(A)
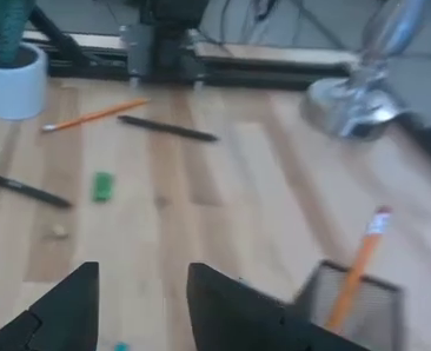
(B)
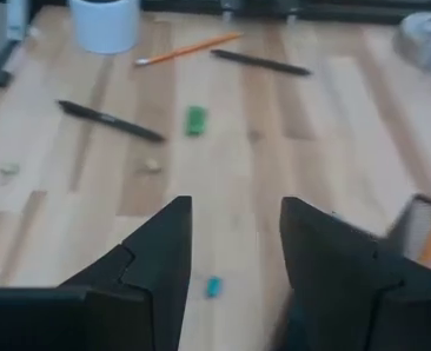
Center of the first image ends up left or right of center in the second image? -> right
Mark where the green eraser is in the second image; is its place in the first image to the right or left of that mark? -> left
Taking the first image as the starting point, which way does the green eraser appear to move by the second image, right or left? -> right
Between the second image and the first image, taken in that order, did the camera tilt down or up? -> up
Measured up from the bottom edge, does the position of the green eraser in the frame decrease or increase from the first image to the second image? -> increase
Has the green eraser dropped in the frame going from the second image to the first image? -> yes
